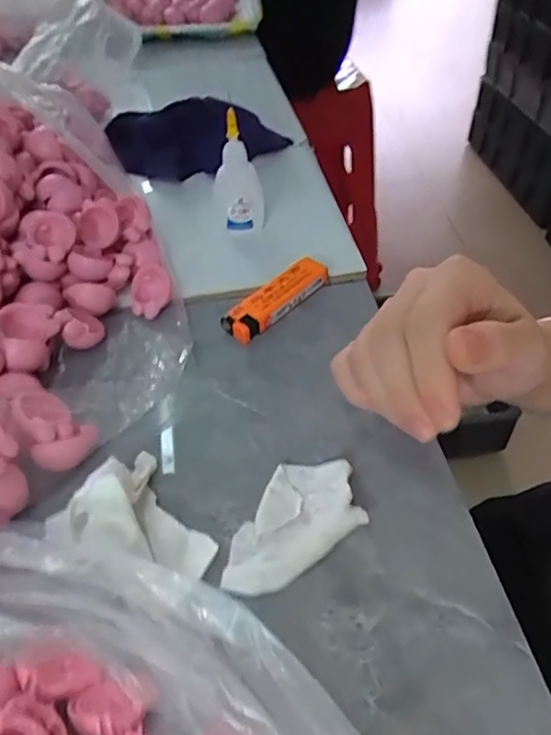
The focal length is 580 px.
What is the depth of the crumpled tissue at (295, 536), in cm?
27.7
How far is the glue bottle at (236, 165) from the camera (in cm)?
42.2
